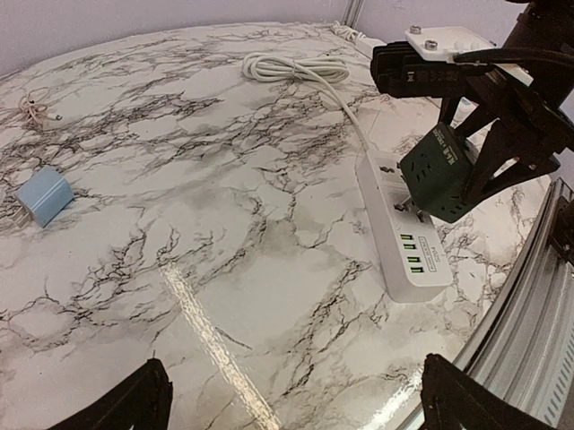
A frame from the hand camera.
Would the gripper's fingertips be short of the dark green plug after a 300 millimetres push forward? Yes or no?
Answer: No
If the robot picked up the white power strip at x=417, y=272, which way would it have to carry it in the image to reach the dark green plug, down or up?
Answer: up
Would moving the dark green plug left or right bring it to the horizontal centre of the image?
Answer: left
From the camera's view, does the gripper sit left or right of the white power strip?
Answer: left
